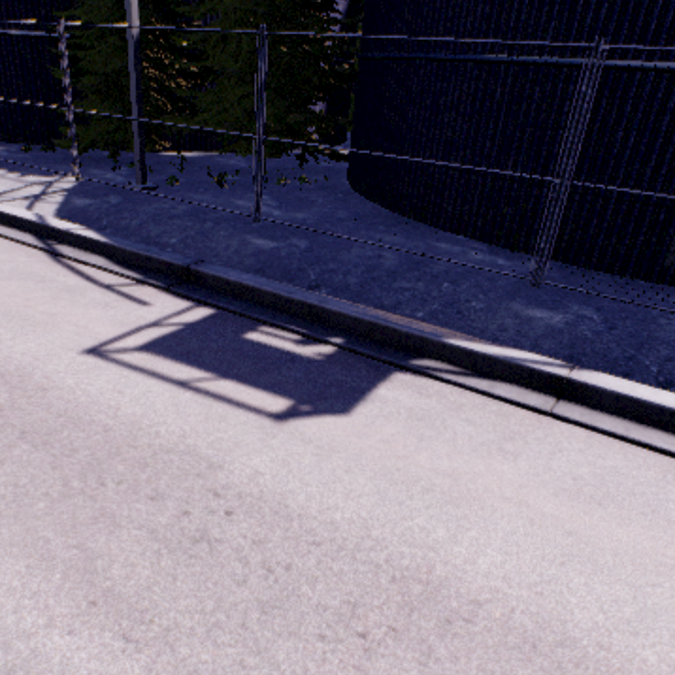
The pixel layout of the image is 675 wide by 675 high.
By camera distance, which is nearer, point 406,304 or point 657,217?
point 406,304

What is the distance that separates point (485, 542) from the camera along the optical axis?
159 inches

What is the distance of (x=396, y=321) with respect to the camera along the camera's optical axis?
22.9 ft

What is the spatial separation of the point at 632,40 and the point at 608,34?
1.20 feet

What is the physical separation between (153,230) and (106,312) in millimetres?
4107

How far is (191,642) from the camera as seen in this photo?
9.88ft

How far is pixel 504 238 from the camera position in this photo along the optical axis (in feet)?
37.4

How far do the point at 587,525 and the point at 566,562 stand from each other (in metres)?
0.50

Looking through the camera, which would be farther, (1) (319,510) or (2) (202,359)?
(2) (202,359)

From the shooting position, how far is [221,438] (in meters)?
4.89

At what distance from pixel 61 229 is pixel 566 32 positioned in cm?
834

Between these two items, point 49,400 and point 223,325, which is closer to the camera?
point 49,400

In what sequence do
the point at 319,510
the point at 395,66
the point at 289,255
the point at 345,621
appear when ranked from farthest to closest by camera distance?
the point at 395,66 → the point at 289,255 → the point at 319,510 → the point at 345,621

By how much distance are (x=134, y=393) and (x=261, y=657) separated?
310 cm

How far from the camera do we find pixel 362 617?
10.8ft

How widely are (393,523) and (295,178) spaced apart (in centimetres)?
1286

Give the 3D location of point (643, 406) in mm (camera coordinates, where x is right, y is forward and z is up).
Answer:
(2797, 5740, -675)

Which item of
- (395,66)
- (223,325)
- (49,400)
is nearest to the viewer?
(49,400)

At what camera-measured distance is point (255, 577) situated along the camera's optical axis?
3.49 metres

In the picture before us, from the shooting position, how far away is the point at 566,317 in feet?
27.1

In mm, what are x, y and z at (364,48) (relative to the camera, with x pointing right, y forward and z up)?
(558, 15349, 6730)

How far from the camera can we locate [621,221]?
10153 mm

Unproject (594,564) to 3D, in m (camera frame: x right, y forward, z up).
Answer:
(1.68, 3.95, -1.52)
